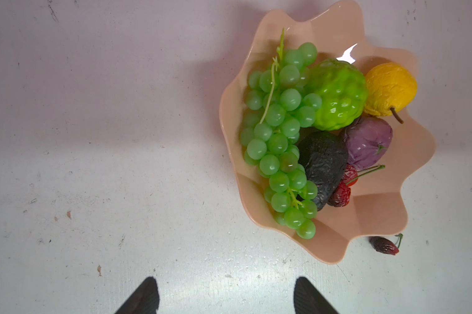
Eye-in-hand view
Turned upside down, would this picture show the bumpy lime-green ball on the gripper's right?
No
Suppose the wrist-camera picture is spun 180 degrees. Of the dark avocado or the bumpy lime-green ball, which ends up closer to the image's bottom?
The bumpy lime-green ball
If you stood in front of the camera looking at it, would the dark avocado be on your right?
No
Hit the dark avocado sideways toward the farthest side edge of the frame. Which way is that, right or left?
Left
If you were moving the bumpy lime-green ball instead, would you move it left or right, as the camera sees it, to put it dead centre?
Left
